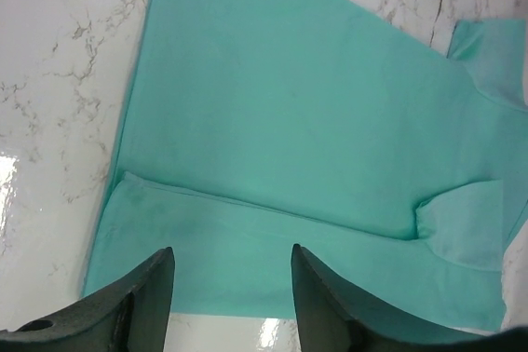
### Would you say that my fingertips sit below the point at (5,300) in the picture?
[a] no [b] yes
a

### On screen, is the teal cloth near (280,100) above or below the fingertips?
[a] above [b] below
a

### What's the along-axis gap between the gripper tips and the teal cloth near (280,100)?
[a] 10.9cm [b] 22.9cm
b

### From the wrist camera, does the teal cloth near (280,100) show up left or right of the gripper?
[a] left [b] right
b

